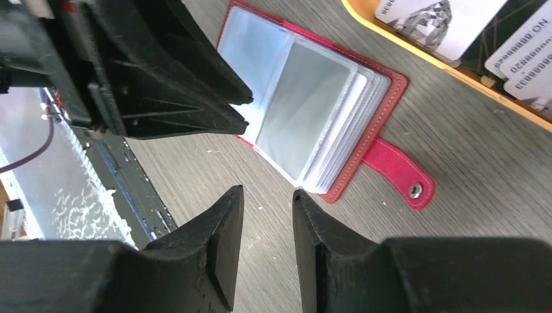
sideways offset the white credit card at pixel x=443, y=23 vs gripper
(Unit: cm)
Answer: Right 9 cm
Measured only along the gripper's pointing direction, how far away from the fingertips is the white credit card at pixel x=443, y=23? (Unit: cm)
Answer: 7 cm
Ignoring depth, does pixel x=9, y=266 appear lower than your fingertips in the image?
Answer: Yes
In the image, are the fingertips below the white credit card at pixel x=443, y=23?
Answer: Yes
